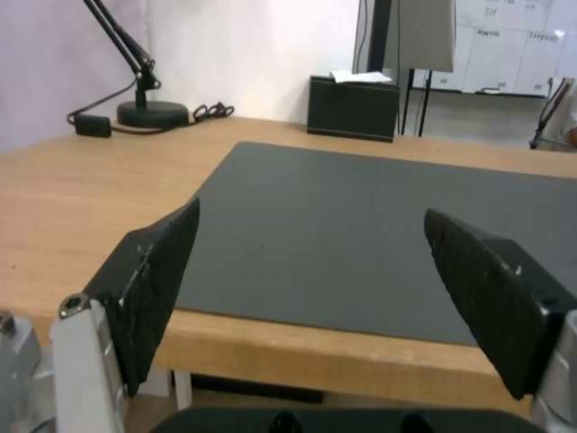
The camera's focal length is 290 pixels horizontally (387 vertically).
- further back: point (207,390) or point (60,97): point (207,390)
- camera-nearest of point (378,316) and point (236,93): point (378,316)
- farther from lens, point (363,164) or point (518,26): point (518,26)
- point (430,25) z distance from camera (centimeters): 158.1
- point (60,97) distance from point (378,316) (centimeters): 88.4
